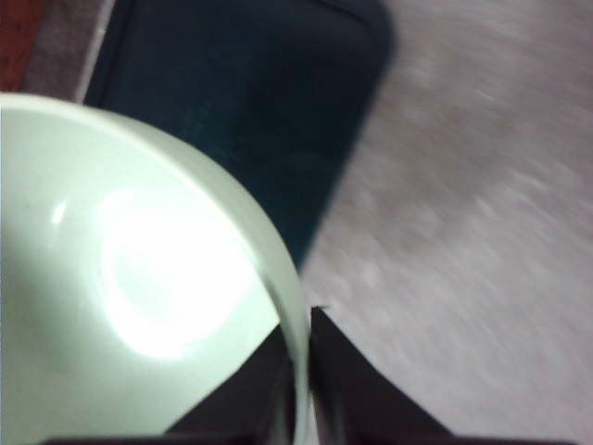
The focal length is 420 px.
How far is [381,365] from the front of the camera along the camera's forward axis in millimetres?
242

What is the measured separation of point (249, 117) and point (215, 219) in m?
0.115

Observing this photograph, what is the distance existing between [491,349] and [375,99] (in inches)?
5.88

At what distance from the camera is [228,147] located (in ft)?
0.791

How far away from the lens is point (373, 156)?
0.751 feet

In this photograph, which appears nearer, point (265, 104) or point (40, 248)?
point (40, 248)

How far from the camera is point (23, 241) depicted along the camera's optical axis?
14.6cm

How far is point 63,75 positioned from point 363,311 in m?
0.232

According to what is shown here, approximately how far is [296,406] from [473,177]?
0.165 m

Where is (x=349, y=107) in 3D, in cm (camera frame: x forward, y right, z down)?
(22.5, 2.4, -6.1)

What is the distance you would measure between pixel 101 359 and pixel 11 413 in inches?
1.27

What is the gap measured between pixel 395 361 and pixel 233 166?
14.5 centimetres

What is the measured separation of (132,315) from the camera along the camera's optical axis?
0.515ft

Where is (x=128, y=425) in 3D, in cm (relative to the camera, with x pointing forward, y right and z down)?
(15.0, -6.3, 7.3)

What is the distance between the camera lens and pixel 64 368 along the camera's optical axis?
15.4 cm

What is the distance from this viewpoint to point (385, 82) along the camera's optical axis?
223 millimetres

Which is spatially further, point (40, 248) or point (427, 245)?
point (427, 245)

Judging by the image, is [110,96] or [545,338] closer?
[545,338]

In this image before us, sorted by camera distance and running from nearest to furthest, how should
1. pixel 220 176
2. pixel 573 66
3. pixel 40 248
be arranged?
pixel 220 176 → pixel 40 248 → pixel 573 66

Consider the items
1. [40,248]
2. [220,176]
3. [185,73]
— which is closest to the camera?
[220,176]

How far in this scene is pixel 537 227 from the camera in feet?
0.713

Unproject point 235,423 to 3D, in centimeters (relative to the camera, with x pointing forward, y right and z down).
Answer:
(7.0, -1.1, 3.4)

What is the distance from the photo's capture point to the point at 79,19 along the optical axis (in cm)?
25.3
